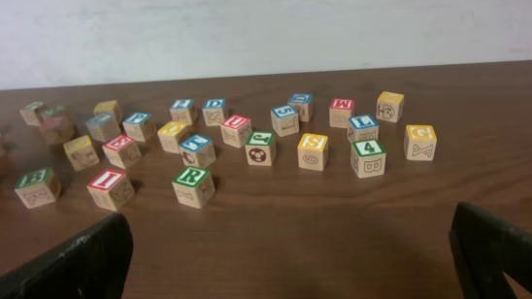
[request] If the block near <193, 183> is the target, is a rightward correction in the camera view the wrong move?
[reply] Yes
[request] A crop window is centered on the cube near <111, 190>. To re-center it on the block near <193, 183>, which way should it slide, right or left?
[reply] Right
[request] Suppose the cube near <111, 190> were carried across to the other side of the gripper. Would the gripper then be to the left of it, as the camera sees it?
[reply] Yes
